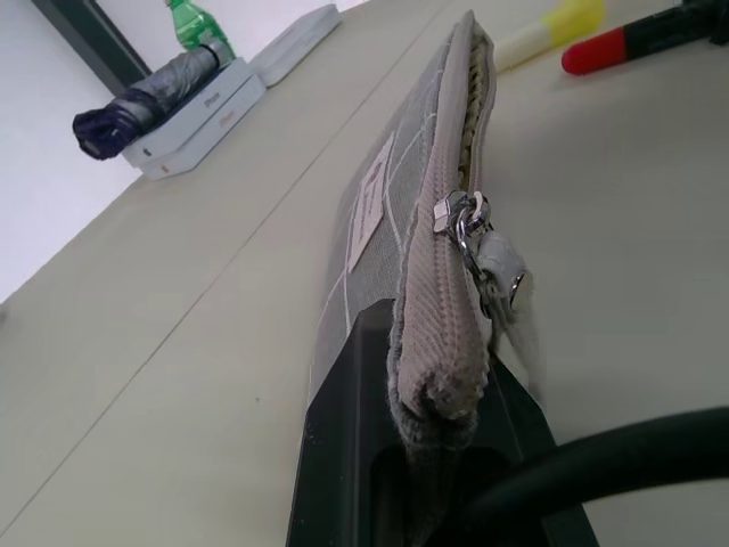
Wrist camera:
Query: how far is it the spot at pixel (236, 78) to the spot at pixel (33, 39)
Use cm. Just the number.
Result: 47.7
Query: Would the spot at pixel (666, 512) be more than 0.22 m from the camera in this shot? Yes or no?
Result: no
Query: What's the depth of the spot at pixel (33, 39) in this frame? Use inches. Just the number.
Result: 30.0
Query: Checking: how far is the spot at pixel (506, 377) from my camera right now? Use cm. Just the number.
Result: 6.7
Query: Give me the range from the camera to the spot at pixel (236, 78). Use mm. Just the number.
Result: 563
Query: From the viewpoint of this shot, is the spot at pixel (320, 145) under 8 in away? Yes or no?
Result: no
